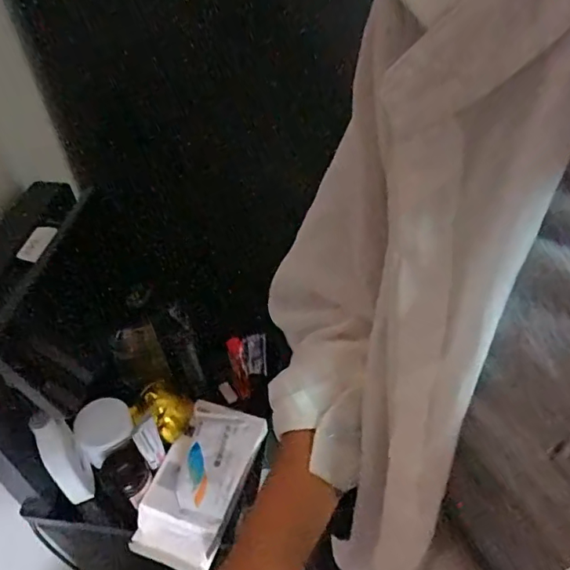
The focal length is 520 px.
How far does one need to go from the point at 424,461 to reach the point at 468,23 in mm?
200

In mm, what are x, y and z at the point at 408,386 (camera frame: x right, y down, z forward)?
(64, 53, 271)

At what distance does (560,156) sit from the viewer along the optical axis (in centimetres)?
18.6

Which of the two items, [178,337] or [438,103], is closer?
[438,103]

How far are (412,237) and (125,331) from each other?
55.0cm

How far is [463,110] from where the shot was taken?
20.3 centimetres

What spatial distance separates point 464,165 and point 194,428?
0.602 metres

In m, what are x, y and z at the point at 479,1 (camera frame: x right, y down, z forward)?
(0.071, -0.103, 0.191)

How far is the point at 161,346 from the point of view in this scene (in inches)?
29.65

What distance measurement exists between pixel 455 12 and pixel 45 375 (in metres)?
0.648

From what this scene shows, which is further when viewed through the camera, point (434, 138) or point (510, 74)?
point (434, 138)

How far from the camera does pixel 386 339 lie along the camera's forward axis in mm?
281

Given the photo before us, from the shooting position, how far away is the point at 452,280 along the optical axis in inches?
9.16

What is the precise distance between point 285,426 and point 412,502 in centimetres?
10.2

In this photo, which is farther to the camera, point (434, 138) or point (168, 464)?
point (168, 464)

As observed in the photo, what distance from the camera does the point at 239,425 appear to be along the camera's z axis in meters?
0.717

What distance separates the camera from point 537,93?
0.187 metres

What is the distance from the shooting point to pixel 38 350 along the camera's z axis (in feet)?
2.155

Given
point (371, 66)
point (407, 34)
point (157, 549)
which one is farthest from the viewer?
point (157, 549)

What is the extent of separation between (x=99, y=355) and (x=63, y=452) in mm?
133

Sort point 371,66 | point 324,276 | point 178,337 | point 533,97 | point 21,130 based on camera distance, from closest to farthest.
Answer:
point 533,97 < point 371,66 < point 324,276 < point 21,130 < point 178,337

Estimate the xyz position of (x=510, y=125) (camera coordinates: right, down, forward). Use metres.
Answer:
(0.083, -0.059, 0.195)

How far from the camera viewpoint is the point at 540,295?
204 mm
